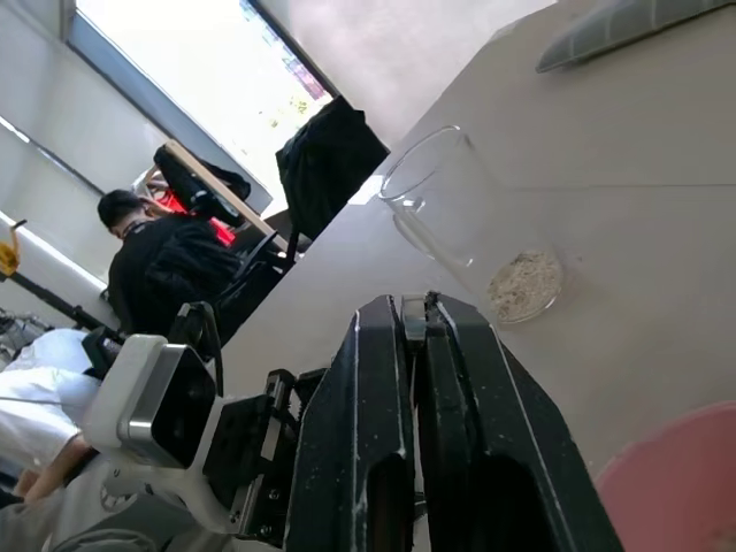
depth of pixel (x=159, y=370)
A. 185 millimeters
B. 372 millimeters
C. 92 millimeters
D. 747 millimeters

A

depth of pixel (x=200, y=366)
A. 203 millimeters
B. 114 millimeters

A

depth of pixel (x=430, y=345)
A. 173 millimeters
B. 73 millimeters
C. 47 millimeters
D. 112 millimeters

B

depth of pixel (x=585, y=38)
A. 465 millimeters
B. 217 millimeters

A

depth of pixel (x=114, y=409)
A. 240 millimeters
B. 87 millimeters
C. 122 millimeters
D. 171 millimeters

D

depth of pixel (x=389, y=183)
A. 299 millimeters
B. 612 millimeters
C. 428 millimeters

A

